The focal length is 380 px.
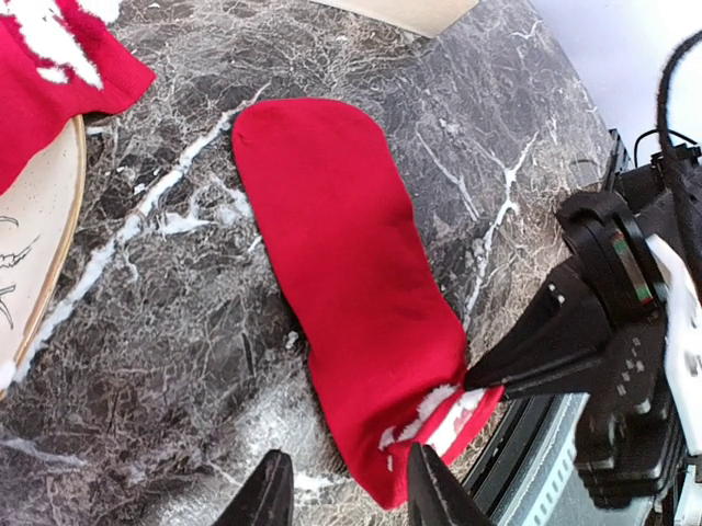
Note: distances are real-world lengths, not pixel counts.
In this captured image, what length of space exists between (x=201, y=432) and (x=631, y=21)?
0.778 meters

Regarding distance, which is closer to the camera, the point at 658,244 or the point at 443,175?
the point at 658,244

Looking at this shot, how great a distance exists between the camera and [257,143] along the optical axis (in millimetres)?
162

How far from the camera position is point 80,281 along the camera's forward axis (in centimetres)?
11.5

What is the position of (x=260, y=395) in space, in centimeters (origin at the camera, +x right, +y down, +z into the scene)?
(-3.3, 5.3, 14.4)

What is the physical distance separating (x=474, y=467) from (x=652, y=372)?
0.527ft

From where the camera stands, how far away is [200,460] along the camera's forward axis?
125 millimetres

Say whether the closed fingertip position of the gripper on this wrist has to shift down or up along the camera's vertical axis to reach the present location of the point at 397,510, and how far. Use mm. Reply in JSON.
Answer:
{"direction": "down", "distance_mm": 75}

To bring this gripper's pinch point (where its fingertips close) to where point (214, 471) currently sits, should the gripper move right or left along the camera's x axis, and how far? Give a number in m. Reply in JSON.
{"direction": "left", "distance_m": 0.052}

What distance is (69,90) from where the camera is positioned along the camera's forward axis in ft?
0.310

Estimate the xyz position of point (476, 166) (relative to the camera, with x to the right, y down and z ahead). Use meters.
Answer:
(0.095, -0.070, 0.249)

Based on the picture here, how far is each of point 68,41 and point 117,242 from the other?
0.268 feet

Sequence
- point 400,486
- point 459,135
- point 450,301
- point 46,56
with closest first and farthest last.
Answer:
point 46,56
point 400,486
point 450,301
point 459,135

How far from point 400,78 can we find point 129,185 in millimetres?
181

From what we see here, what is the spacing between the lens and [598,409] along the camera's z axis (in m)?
0.075

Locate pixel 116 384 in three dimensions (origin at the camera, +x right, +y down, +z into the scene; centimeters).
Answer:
(-8.2, 4.4, 11.6)

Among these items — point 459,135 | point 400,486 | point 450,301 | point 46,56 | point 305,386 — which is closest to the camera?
point 46,56

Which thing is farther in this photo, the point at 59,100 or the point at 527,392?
the point at 527,392

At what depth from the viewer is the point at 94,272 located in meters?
0.119

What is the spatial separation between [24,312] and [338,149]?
15.1cm

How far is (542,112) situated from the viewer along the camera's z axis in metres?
0.344

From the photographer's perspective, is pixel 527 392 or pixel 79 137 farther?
pixel 527 392

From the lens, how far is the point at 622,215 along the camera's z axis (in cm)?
10.9

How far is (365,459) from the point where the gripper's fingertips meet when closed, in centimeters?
6.4

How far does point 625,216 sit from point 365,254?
0.113 metres

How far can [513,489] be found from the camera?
0.213m

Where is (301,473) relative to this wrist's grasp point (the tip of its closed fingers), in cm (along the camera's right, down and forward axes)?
(-2.0, 3.8, 5.4)
